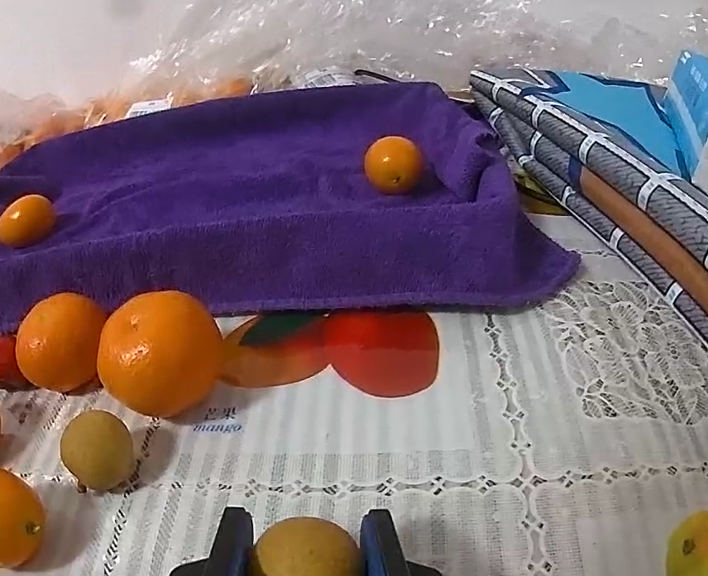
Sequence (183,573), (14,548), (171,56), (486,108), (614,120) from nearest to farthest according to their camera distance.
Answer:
(183,573), (14,548), (614,120), (486,108), (171,56)

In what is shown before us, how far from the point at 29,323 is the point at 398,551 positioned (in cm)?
16.2

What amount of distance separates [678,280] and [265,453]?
0.589ft

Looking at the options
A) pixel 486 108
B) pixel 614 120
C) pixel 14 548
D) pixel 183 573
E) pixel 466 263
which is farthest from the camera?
pixel 486 108

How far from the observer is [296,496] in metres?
0.14

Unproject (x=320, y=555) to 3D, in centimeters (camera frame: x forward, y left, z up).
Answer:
(9.3, 0.6, -5.4)

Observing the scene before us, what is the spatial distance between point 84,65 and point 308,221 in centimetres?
45.0

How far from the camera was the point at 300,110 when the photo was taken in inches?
14.12

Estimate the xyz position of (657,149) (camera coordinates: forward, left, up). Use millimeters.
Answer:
(266, -185, 94)

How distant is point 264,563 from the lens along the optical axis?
0.09m

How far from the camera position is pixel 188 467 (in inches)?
5.79

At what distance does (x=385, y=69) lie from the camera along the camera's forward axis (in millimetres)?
391

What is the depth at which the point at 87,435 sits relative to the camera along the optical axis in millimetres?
134

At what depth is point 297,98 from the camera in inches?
14.10

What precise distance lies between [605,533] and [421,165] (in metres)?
0.20

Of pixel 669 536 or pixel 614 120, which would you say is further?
pixel 614 120

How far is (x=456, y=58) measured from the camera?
0.41 metres

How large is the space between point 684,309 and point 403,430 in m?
0.14

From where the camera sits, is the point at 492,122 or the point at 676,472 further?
the point at 492,122

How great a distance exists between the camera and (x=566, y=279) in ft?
0.68

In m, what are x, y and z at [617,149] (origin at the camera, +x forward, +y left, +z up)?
(0.213, -0.124, 0.071)

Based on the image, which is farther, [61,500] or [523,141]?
[523,141]

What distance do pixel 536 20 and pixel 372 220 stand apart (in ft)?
1.16
